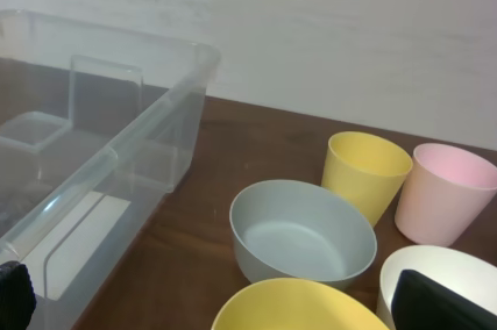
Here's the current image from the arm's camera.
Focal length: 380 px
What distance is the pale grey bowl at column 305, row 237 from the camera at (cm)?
35.7
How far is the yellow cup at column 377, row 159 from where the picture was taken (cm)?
37.4
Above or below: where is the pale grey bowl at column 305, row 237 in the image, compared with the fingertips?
above
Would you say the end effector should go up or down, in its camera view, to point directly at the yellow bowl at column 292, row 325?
down
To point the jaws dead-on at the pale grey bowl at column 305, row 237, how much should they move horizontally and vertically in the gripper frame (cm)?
right by 9.1 and down by 14.4
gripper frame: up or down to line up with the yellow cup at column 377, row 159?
down
